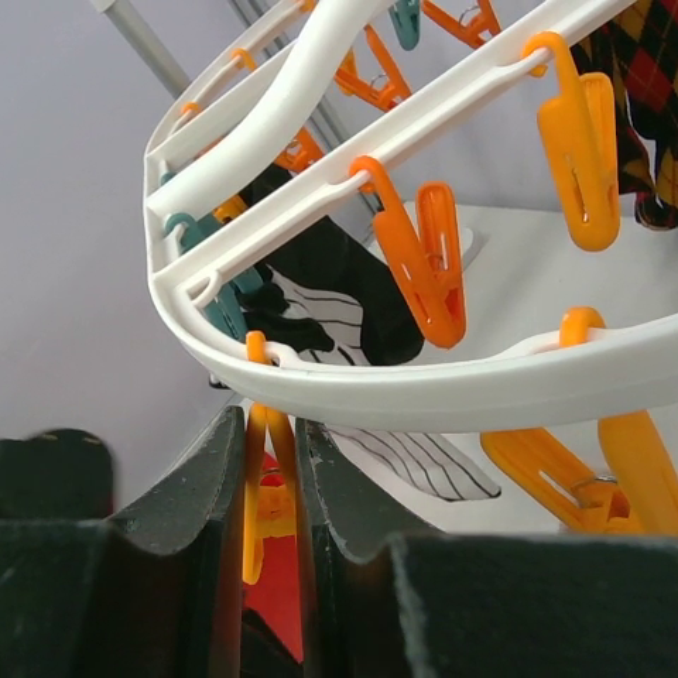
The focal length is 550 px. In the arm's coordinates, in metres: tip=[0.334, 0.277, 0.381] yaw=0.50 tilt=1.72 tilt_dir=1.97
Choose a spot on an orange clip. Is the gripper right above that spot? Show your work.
Orange clip: pixel (575, 120)
Where the gripper would land: (281, 424)
Error right in the image ≈ 0.105 m
Error up in the image ≈ 0.067 m
Image right, in the arm's axes = (cos(yaw), sin(yaw)) = (cos(0.50), sin(0.50)) = (0.878, 0.479)
Image up, in the arm's axes = (-sin(yaw), cos(yaw)) = (-0.479, 0.878)
Move = error right × image right + error up × image up = 0.105 × (0.878, 0.479) + 0.067 × (-0.479, 0.878) = (0.060, 0.109) m
Goal = tip + move = (0.334, 0.277) + (0.060, 0.109) = (0.394, 0.386) m
Distance to move = √(0.060² + 0.109²) = 0.124 m
Lined up (within 0.02 m)? 0.124 ≥ 0.02, so no
